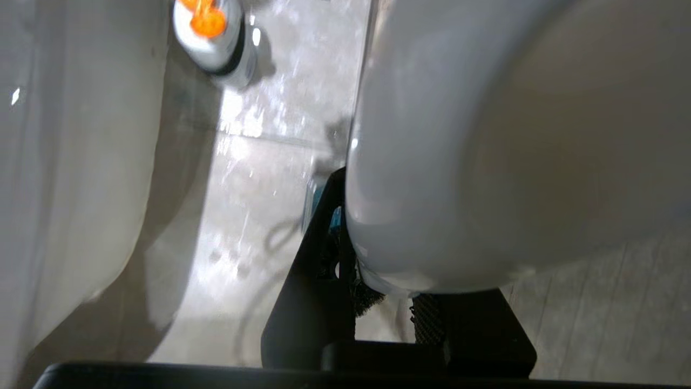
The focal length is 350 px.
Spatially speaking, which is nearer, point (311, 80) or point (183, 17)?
point (183, 17)

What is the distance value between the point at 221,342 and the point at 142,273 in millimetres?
181

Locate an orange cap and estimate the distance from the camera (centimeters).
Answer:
(211, 32), 31.3 centimeters

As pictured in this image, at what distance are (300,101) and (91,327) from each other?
518 mm

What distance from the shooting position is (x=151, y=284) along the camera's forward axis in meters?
0.58

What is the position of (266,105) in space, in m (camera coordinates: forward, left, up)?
(0.592, 0.138, 0.153)

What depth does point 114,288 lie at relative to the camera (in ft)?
1.89

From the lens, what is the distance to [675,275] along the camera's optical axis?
0.74 m

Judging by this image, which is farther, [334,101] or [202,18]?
[334,101]

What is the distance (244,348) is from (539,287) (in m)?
0.58

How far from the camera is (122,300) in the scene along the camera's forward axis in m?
0.58

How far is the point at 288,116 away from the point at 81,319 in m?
0.48

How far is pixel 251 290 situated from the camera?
0.61m

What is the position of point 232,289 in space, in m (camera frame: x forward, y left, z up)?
(0.607, 0.202, -0.165)

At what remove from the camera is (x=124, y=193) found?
49.4 centimetres

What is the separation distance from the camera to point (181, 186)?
0.58 m

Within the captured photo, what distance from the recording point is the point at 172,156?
0.57 metres
